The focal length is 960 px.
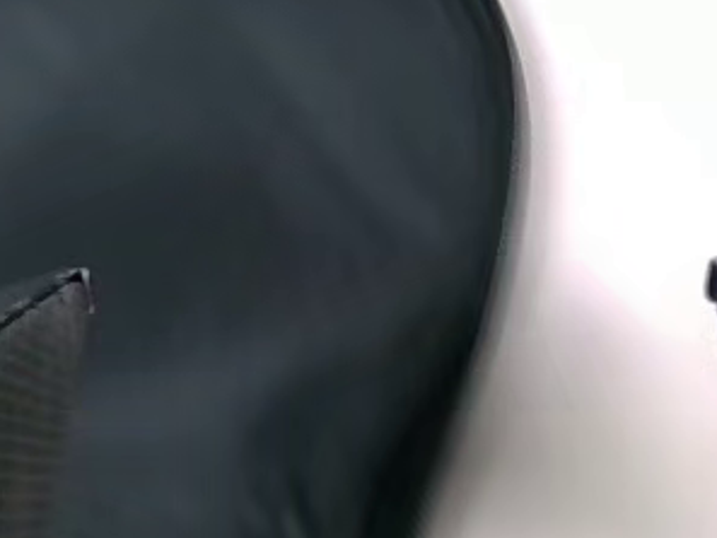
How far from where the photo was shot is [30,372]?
8.5 centimetres

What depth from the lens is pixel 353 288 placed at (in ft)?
0.641

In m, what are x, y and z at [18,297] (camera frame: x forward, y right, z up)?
(0.088, -0.032, -0.003)

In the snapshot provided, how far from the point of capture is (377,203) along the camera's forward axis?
7.89 inches

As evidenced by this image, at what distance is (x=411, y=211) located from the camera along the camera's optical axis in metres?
0.199

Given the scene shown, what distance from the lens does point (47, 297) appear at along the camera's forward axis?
0.299 ft

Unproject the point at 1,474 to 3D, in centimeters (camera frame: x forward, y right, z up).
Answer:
(7.7, -2.9, -1.7)

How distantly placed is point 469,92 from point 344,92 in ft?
0.090

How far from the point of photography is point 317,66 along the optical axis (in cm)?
21.4

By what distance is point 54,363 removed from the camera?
93mm

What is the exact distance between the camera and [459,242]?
194 millimetres

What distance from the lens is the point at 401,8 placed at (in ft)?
0.718

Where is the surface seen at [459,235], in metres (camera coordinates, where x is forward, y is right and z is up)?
(0.194, 0.020, 0.007)
